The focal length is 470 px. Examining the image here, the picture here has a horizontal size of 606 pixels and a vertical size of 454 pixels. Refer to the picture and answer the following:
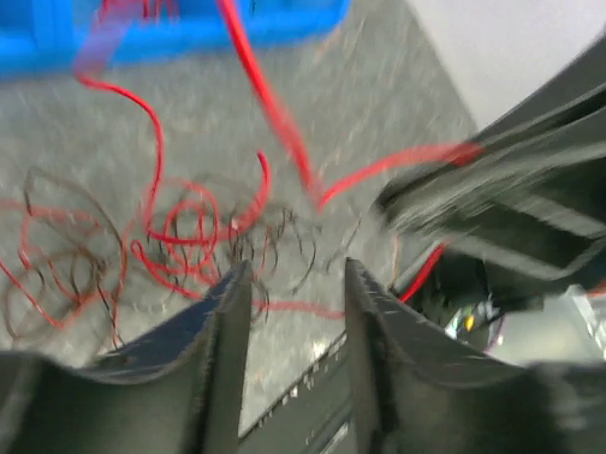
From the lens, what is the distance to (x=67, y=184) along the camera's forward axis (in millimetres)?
355

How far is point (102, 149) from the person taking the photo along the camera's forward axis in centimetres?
37.6

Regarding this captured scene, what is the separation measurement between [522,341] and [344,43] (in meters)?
0.463

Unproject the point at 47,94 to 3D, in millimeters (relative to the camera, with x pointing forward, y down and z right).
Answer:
(361, -104, -199)

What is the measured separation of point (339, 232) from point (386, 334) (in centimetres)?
41.6

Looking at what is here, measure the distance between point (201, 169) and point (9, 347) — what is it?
0.663 ft

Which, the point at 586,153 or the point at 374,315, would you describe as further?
the point at 586,153

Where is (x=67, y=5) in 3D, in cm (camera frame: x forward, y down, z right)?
(30.3, -14.6, -15.5)

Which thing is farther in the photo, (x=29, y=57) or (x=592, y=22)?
(x=592, y=22)

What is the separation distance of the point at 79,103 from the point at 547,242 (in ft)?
1.157

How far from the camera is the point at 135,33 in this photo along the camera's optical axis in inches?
14.03

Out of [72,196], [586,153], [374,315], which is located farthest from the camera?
[72,196]

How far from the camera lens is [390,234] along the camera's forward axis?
0.548 meters

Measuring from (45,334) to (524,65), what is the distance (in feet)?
2.244

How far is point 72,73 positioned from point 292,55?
24.1 centimetres

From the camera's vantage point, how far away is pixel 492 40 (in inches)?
26.98

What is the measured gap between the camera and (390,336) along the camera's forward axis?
0.283ft

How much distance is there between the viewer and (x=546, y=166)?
0.143 metres

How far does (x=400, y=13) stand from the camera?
676 mm

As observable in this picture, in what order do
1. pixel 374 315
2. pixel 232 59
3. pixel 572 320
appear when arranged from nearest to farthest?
pixel 374 315 → pixel 232 59 → pixel 572 320

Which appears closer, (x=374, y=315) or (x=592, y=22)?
(x=374, y=315)

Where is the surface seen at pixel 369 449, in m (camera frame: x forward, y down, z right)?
(0.089, 0.041, 0.012)

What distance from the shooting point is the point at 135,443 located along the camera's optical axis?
0.173 ft
